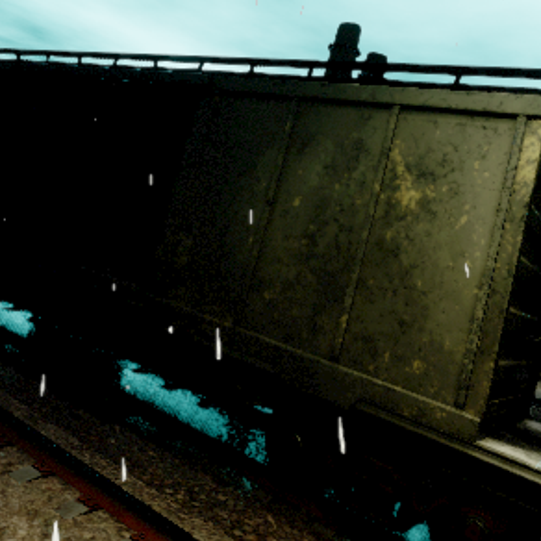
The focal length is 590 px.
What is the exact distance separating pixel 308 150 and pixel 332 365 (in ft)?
8.24

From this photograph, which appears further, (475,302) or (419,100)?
(419,100)

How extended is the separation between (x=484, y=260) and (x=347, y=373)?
1841 mm

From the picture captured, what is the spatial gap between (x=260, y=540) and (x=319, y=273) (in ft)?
8.91

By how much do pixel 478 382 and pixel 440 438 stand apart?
67 centimetres

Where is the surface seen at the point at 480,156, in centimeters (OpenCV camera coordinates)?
(216, -121, 607)

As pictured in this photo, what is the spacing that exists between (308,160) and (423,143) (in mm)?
1404

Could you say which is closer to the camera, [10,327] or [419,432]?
[419,432]

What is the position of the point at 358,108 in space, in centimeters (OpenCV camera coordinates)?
(104, -195, 684)

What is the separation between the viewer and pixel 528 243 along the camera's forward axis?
251 inches

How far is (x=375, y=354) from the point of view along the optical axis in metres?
6.45

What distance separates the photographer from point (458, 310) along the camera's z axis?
19.9 feet

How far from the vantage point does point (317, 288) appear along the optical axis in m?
6.88

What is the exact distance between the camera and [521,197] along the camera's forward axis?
583 centimetres

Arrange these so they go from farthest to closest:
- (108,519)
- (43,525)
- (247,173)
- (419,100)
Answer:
(247,173)
(419,100)
(108,519)
(43,525)

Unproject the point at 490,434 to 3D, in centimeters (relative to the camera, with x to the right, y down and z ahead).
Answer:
(219, 157, 641)

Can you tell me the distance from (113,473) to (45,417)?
1.59 metres

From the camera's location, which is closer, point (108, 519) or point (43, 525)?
point (43, 525)

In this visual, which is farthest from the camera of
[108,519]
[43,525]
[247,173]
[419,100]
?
[247,173]

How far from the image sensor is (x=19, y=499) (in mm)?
5493

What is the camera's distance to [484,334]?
19.4 feet

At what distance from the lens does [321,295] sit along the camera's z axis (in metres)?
6.84

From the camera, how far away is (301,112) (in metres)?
7.25
